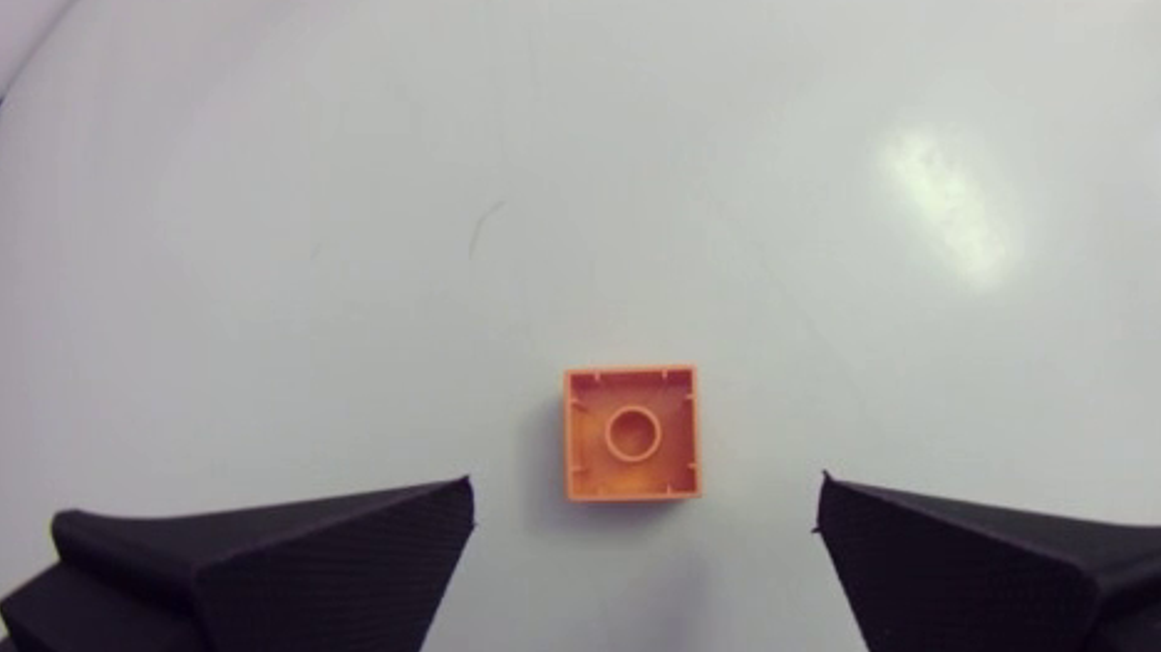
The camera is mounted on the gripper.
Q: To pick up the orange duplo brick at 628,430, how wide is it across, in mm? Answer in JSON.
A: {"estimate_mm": 32}
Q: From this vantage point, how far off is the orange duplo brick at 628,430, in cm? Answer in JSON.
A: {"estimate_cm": 13.3}
